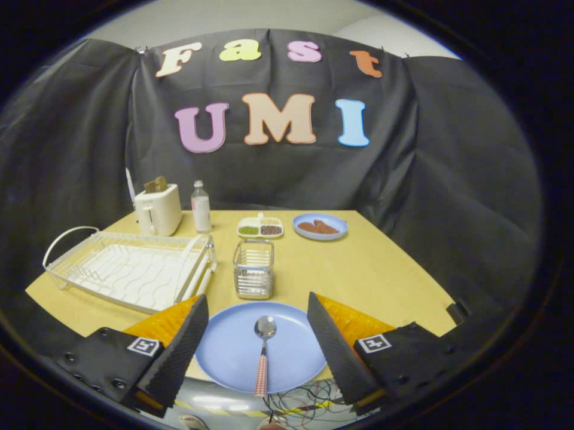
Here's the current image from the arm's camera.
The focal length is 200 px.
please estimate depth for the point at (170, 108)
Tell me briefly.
Looking through the camera, the point at (170, 108) is about 771 millimeters away.
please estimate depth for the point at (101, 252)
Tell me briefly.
Looking through the camera, the point at (101, 252) is about 412 millimeters away.
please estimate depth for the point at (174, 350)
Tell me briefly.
Looking through the camera, the point at (174, 350) is about 58 millimeters away.
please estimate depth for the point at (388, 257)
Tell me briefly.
Looking through the camera, the point at (388, 257) is about 545 millimeters away.
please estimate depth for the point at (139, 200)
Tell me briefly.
Looking through the camera, the point at (139, 200) is about 504 millimeters away.
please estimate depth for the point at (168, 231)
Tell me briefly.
Looking through the camera, the point at (168, 231) is about 596 millimeters away.
